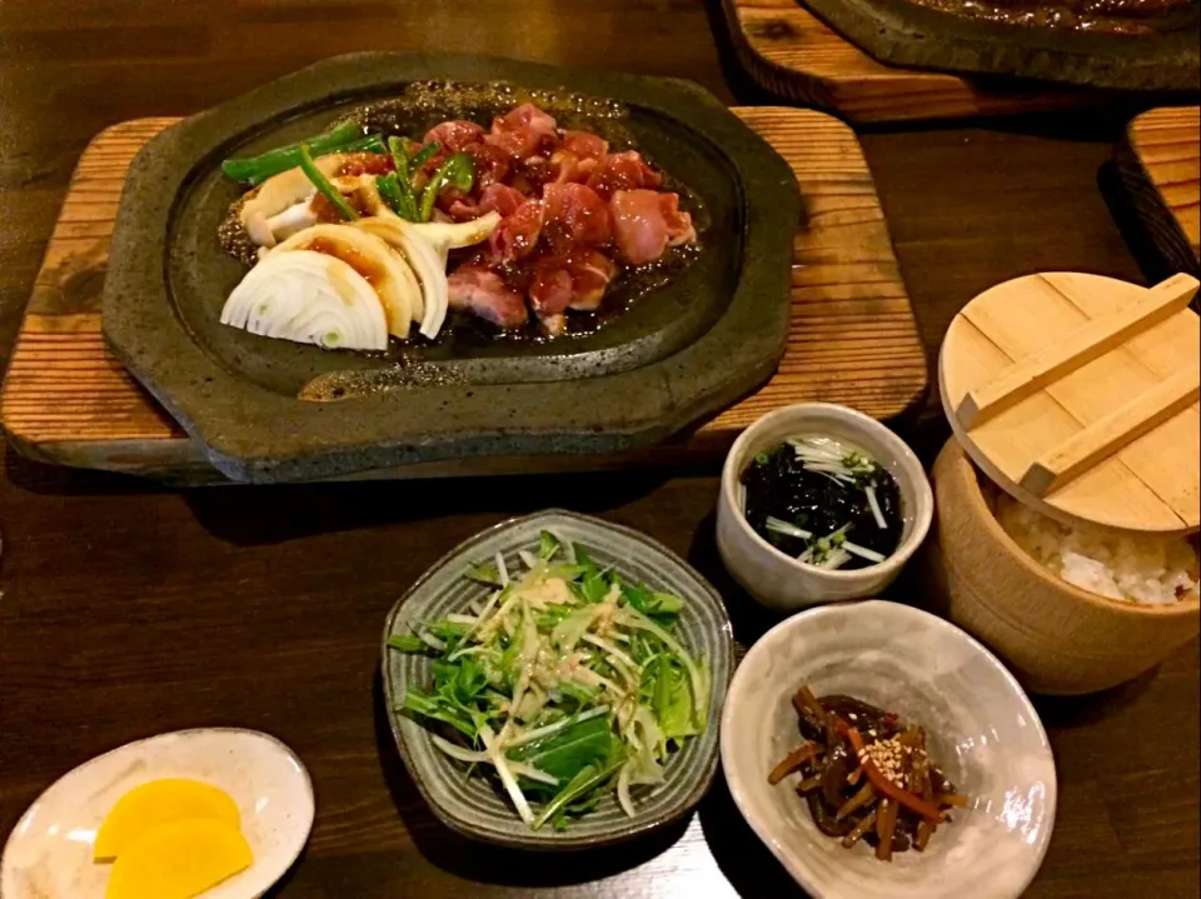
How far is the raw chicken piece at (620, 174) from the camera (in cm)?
55.6
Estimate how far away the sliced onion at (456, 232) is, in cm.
51.7
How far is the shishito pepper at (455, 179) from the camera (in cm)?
54.1
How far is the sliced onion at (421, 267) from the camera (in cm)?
50.4
